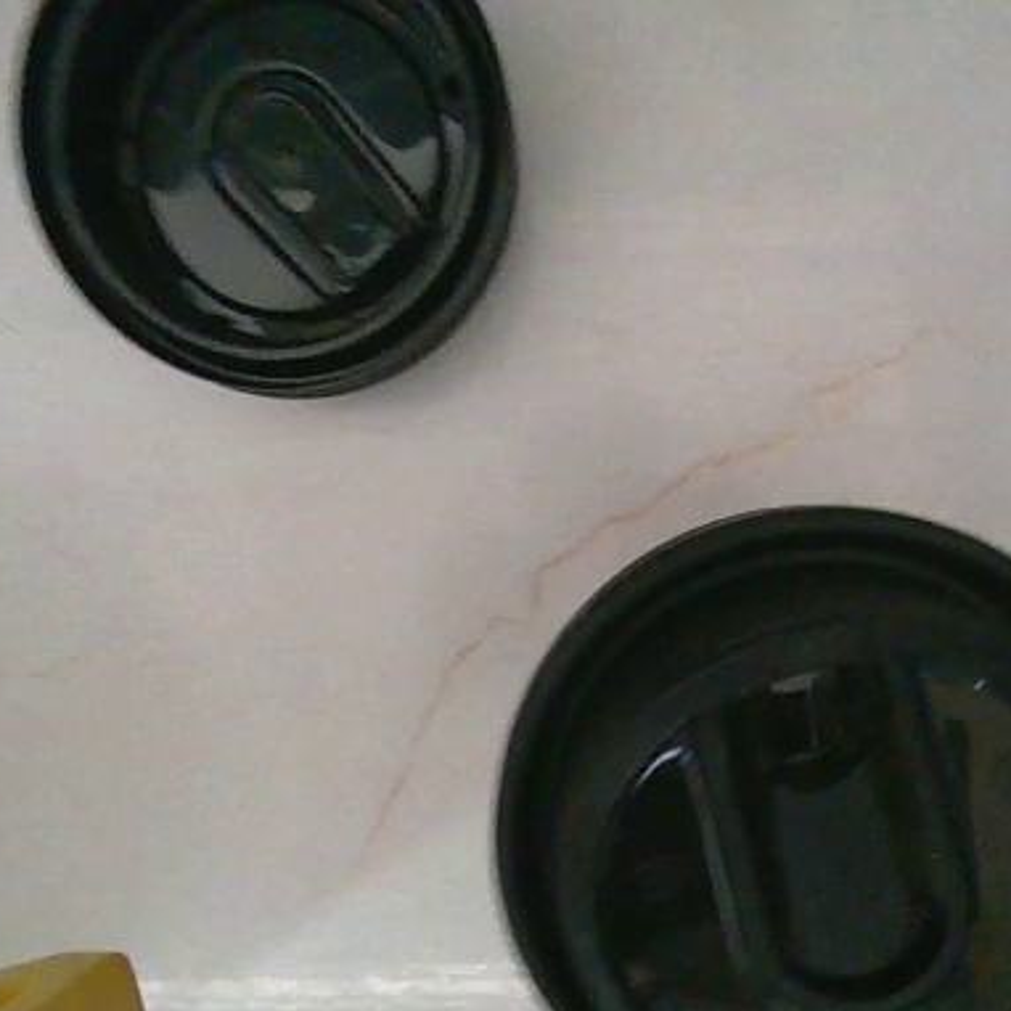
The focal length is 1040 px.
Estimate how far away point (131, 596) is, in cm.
24.3
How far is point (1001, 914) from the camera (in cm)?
12.4
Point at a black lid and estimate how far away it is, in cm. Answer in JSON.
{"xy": [271, 183], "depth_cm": 20.4}
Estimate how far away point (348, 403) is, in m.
0.23
